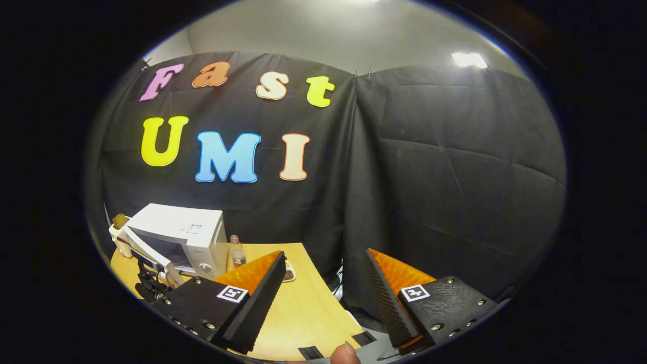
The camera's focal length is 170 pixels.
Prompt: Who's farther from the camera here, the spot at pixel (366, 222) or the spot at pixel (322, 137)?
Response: the spot at pixel (322, 137)

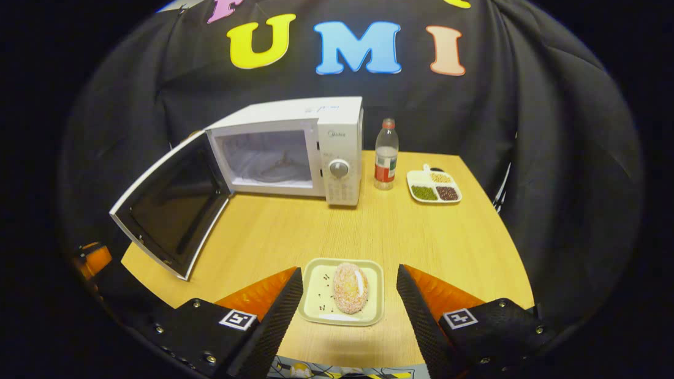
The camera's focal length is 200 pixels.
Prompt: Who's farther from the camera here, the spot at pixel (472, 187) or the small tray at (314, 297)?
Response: the spot at pixel (472, 187)

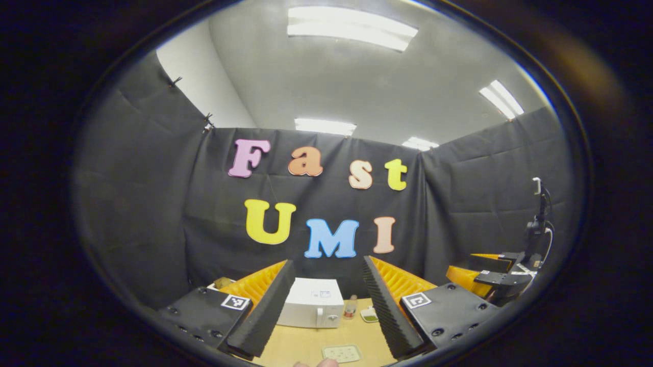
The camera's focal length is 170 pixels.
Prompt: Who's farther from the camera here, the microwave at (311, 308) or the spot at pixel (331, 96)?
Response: the spot at pixel (331, 96)

